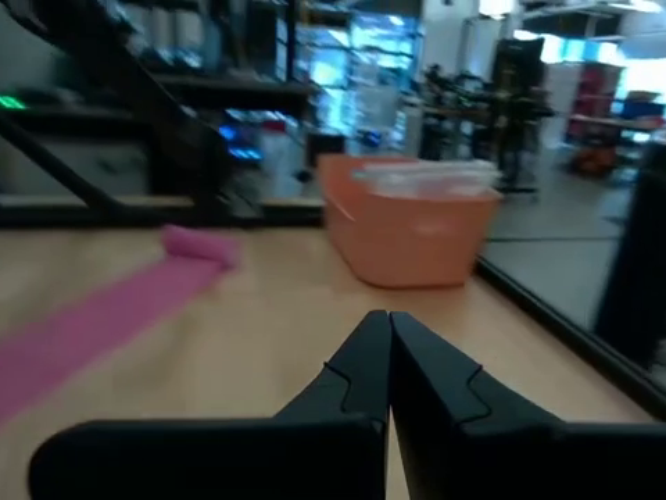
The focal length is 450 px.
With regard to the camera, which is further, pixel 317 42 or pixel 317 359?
pixel 317 42

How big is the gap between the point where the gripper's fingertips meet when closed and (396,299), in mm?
424

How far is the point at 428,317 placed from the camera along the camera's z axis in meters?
0.492

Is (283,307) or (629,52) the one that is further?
(629,52)

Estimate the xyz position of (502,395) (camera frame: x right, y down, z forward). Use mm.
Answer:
(25, 21, 64)

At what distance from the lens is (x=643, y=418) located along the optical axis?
351 millimetres

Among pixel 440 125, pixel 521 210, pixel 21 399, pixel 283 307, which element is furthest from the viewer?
pixel 440 125

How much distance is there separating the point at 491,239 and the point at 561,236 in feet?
2.088

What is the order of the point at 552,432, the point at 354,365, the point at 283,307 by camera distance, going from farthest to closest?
the point at 283,307 > the point at 354,365 > the point at 552,432

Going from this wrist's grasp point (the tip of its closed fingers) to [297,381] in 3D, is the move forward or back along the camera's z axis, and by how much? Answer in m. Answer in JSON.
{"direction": "forward", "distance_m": 0.268}

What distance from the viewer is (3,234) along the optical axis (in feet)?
2.087

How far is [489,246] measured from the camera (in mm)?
3199

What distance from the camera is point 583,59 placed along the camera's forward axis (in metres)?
4.773

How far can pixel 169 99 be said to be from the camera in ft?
1.967

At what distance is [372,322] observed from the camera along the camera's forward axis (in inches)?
3.79

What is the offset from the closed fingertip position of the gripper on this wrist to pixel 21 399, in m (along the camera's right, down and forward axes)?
(-0.245, 0.092, 0.228)

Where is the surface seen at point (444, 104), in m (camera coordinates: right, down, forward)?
(1.142, -1.477, 4.548)

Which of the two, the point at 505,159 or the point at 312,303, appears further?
the point at 505,159

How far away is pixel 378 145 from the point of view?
410.3 centimetres

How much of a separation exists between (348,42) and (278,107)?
142.71 inches

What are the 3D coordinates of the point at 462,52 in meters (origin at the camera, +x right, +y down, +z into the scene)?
(1.423, -2.162, 4.864)

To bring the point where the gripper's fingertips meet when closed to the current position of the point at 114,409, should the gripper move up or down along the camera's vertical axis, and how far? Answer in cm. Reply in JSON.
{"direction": "down", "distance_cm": 9.8}

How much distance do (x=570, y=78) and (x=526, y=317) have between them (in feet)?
17.674

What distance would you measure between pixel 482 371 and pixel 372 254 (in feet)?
1.527

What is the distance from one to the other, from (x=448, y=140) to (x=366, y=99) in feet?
3.878

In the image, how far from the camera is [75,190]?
2.180 ft

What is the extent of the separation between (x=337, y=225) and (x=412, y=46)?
4.530 metres
